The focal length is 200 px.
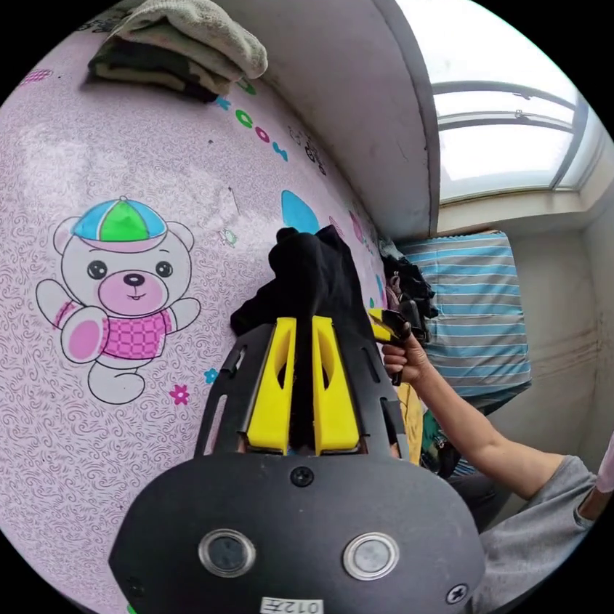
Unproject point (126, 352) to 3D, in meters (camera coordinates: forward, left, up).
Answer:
(0.111, 0.132, -0.031)

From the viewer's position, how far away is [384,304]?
1.085 m

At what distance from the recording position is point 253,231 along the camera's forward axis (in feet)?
0.877

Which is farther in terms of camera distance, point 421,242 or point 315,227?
point 421,242

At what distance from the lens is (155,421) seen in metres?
0.115

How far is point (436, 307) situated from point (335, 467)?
1745mm

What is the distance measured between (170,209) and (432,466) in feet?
6.829

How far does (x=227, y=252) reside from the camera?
0.220 m

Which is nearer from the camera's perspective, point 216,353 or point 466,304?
point 216,353

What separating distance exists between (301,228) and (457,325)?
156.0cm

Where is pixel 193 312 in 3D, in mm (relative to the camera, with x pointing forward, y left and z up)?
(170, 104, -3)

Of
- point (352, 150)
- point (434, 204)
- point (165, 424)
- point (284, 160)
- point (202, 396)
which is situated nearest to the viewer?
point (165, 424)

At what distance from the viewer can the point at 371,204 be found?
3.995ft

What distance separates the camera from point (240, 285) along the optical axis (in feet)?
0.747

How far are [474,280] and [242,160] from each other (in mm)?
1808

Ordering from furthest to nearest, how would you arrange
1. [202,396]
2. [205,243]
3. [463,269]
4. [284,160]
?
[463,269], [284,160], [205,243], [202,396]

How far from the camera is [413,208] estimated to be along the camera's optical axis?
123.6cm

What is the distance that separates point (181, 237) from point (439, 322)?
1.731m

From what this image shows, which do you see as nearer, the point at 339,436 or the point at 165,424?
the point at 339,436

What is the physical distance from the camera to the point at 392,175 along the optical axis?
0.940 m

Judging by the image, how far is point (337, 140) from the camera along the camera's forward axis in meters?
0.725

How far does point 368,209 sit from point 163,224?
137.0 centimetres

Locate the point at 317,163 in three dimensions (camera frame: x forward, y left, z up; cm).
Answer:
(60.9, -4.0, 49.3)
